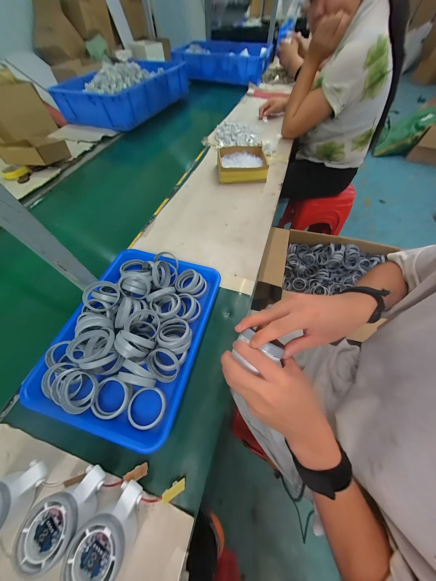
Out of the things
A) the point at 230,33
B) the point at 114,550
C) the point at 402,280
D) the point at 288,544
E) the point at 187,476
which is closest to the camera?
the point at 114,550

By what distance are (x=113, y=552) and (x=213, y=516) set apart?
2.499 feet

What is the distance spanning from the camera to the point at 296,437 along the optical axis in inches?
8.08

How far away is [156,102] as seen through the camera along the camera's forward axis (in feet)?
2.82

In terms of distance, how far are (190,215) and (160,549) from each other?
0.62 m

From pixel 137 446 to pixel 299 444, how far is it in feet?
0.69

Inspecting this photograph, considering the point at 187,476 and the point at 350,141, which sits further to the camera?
the point at 350,141

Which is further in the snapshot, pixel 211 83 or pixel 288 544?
pixel 211 83

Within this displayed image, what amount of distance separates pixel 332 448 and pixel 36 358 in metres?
0.74

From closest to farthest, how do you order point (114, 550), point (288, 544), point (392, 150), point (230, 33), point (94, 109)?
point (114, 550) < point (288, 544) < point (94, 109) < point (230, 33) < point (392, 150)

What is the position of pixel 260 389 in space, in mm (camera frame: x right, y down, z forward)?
(45, 105, 195)

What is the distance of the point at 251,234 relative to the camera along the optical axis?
49.5 centimetres

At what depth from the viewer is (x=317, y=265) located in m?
0.83

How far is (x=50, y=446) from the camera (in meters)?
0.27

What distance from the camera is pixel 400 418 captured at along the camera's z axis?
9.07 inches

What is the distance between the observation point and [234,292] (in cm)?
40.5

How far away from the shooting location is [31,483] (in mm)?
228

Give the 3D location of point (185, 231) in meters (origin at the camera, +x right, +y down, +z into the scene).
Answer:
(-0.090, -0.161, 0.502)

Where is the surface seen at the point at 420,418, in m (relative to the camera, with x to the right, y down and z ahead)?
(0.233, 0.148, 0.211)

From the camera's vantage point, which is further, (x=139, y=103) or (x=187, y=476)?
(x=139, y=103)

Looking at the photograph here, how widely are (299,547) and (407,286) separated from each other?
3.173 feet

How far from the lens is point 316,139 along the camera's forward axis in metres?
0.71

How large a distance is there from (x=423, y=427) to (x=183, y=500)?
304mm
